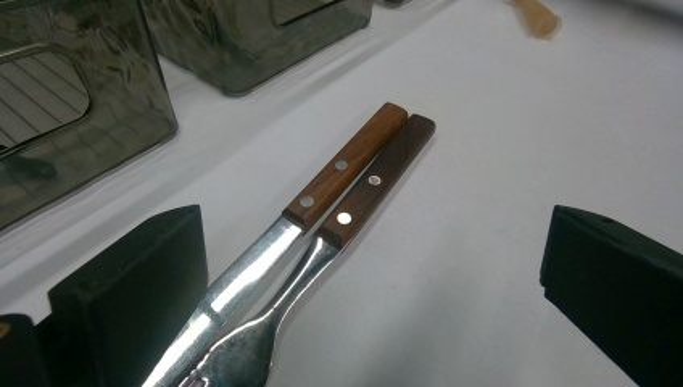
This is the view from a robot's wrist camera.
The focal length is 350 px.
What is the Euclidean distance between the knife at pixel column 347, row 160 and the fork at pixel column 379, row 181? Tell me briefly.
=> It's about 19 mm.
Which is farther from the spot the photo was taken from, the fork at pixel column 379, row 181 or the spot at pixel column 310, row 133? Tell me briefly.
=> The spot at pixel column 310, row 133 is more distant.
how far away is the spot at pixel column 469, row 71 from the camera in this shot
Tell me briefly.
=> That's 254 mm.
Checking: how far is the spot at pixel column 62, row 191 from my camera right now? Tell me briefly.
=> The camera is 148 mm from the spot at pixel column 62, row 191.
